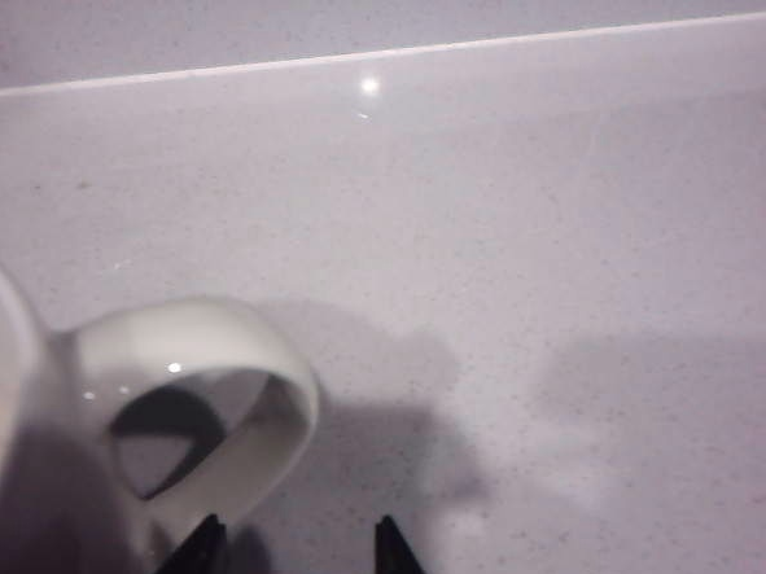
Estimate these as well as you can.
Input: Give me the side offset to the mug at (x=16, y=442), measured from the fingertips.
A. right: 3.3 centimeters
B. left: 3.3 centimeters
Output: B.
